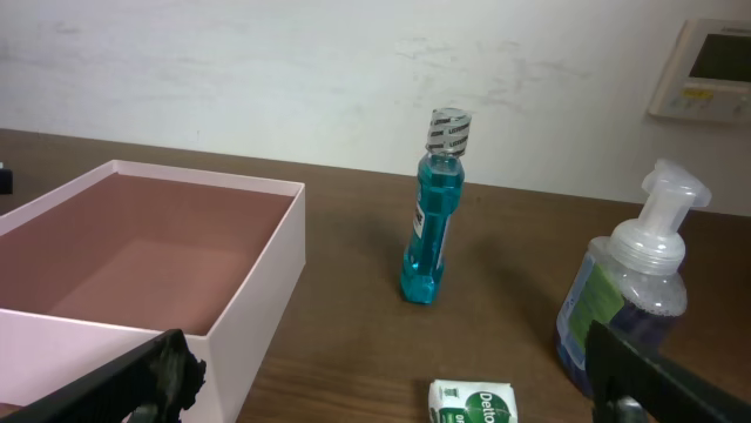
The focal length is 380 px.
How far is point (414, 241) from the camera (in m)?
0.341
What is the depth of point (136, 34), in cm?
56.8
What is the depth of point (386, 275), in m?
0.396
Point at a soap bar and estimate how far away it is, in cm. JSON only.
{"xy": [462, 401], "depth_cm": 24.1}
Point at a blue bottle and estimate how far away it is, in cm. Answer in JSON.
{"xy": [439, 169], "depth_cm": 30.0}
